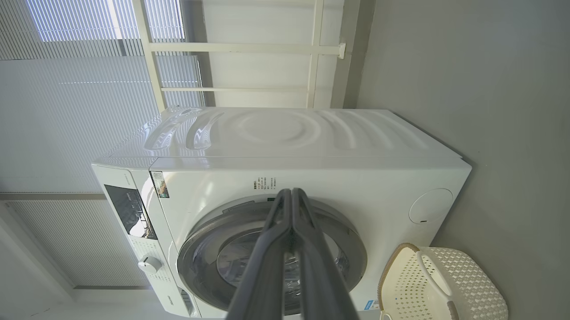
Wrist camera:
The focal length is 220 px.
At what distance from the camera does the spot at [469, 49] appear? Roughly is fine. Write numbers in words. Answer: forty-six centimetres
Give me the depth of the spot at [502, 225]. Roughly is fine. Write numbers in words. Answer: forty centimetres
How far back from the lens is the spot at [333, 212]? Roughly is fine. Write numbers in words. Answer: forty-four centimetres
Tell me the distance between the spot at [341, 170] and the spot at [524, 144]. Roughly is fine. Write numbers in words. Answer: thirty-two centimetres
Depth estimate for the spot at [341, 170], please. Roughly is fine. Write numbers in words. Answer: forty-two centimetres
